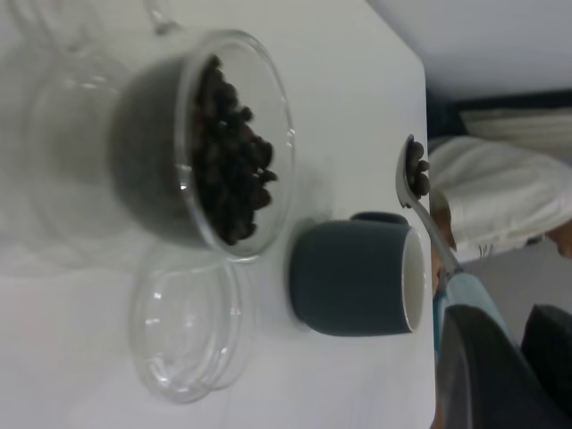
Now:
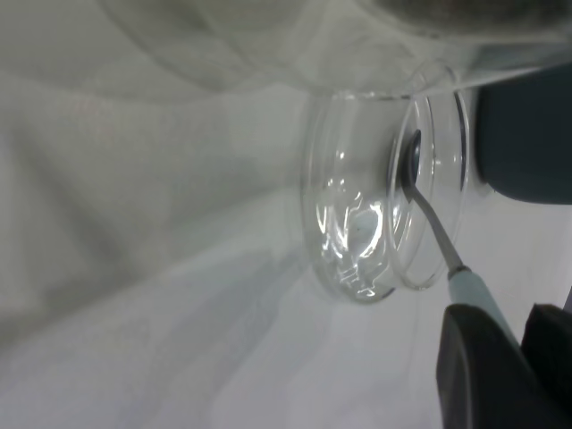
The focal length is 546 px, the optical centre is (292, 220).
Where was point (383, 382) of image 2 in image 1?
out of view
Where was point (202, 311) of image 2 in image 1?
[60, 401]
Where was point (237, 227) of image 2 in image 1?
[88, 349]
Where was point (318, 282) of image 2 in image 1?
[149, 390]
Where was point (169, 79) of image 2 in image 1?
[50, 264]
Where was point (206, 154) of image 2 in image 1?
[69, 304]
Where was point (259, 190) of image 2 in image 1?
[105, 326]
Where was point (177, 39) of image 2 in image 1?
[56, 244]
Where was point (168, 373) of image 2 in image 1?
out of view
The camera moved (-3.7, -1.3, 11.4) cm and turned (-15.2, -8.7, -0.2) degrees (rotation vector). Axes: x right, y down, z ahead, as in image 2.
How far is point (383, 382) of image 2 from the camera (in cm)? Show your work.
Match in image 1: out of view, so can't triangulate
Depth by eye ≈ 24.4 cm
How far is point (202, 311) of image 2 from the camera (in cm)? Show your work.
Match in image 1: (60, 401)
Lens distortion: small
Without the rotation = (60, 401) rotated by (15.2, 8.7, 0.2) degrees = (161, 244)
Parallax in y = 244 − 311 = -67 px
Pixels from centre = 244 − 220 = 24 px
Depth = (focal length × move down − pixels from centre × move ahead) / parallax = (546 × (-1.3) − 24 × 11.4) / (-67) = (-709.8 − 273.6) / (-67) = -983.4 / (-67) = 14.7 cm
